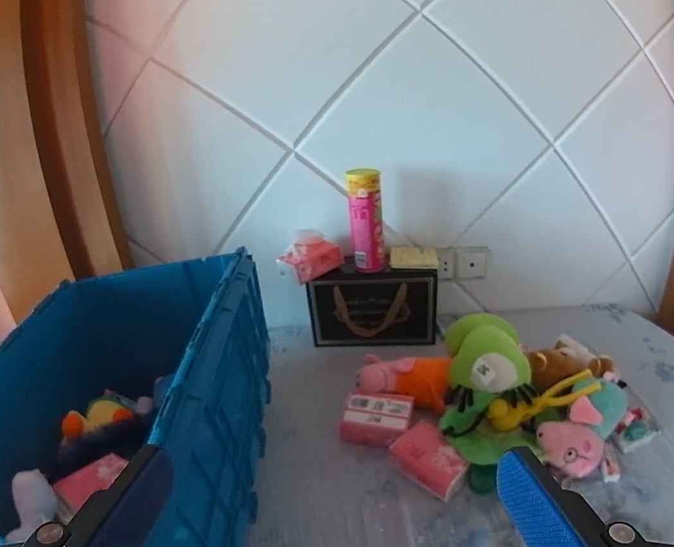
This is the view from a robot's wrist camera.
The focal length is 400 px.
**Question:** distance from the surface at (265, 347) to the surface at (226, 418)? Measure in inches. Round it. Answer in JSON.
**Answer:** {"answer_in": 10}

**Question:** What distance is the surface at (556, 445) from the camera at? Measure in inches. Round it. Answer in JSON.
**Answer:** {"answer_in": 19}

**Question:** Is the surface at (547, 409) farther from the camera than the surface at (179, 376)? Answer in JSON.
**Answer:** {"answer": true}

**Question:** What's the z-distance of the surface at (265, 347) from the camera? Measure in inches. Round it. Answer in JSON.
**Answer:** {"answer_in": 26}

**Question:** Depth to the surface at (226, 418), please. Measure in inches. Round it. Answer in JSON.
**Answer:** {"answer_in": 16}

**Question:** How far into the scene is the surface at (436, 490), counting from the camera? Measure in inches. Round it. Answer in JSON.
**Answer:** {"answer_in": 20}

**Question:** depth of the surface at (216, 91)
Measure in inches. Round it. Answer in JSON.
**Answer:** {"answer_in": 31}

